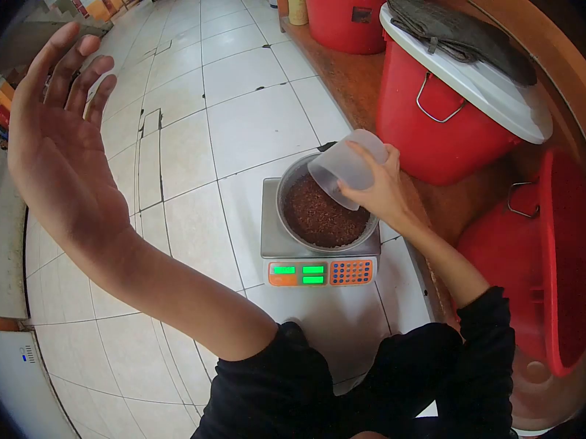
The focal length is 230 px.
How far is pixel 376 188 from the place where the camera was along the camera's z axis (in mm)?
331

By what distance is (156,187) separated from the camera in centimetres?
80.2

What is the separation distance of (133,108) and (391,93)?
1292 mm

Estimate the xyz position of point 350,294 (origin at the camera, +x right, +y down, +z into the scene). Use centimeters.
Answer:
(17.0, 22.3, 62.9)

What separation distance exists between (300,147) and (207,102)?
524 mm

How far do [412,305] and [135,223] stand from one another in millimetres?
1083

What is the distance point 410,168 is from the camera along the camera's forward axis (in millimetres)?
607

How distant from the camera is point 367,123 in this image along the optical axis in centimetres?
70.5

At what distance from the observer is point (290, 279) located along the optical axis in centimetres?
62.9

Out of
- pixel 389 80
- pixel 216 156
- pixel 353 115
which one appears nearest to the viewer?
pixel 389 80

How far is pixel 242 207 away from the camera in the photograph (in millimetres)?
747

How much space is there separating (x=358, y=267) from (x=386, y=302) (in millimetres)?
176

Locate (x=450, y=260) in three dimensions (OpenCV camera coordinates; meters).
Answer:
(0.233, 0.061, 0.270)

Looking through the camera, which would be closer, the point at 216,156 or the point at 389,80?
the point at 389,80

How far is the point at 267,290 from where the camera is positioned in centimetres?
67.0

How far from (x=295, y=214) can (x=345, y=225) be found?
4.95 inches

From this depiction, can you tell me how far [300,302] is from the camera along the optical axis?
2.117 feet

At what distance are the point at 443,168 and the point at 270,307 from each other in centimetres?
65.7

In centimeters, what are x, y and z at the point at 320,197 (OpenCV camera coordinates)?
(6.7, -5.3, 55.1)

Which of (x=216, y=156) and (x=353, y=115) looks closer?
(x=353, y=115)

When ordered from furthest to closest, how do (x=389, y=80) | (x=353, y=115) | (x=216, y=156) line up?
(x=216, y=156), (x=353, y=115), (x=389, y=80)

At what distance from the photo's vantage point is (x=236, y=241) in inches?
28.59

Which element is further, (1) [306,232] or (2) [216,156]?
(2) [216,156]
